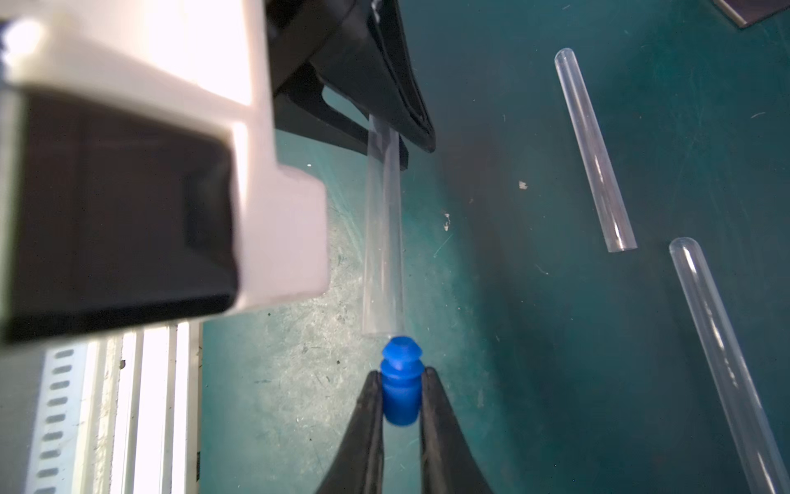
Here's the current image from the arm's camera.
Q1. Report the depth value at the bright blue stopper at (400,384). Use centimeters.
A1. 8.6 cm

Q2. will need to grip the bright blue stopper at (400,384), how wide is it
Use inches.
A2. 0.5 in

